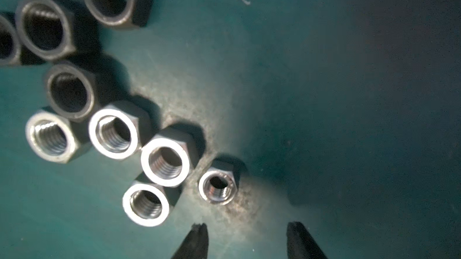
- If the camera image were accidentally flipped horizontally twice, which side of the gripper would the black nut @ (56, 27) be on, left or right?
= left
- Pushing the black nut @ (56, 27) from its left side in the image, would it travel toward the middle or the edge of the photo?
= the middle
